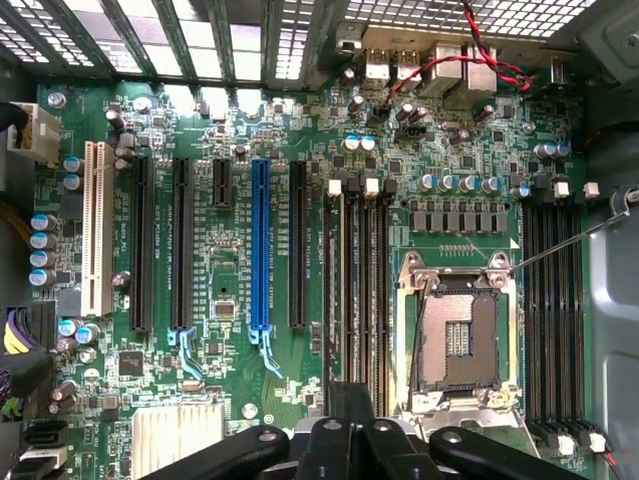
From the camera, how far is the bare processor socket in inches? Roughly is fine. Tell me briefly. The bare processor socket is at a depth of 9 inches.
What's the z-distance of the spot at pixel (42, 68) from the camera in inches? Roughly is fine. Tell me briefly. The spot at pixel (42, 68) lies at roughly 8 inches from the camera.
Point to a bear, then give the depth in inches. I don't see the bear anywhere in the frame.
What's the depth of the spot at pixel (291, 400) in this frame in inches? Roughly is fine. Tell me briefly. The distance from the camera to the spot at pixel (291, 400) is 9 inches.
